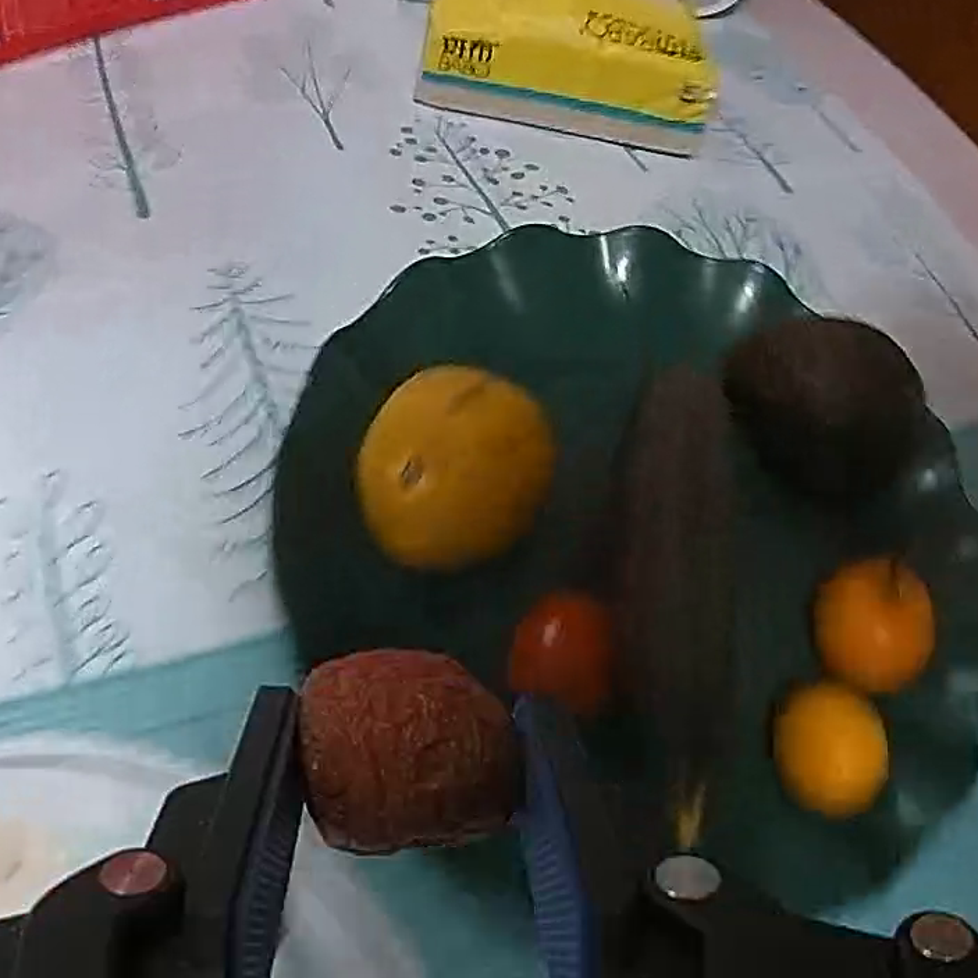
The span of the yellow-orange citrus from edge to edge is 5 centimetres.
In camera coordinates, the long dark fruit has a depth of 21 centimetres.
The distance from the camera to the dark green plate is 29 centimetres.
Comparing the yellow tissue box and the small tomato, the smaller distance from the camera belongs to the small tomato.
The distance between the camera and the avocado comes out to 24 centimetres.
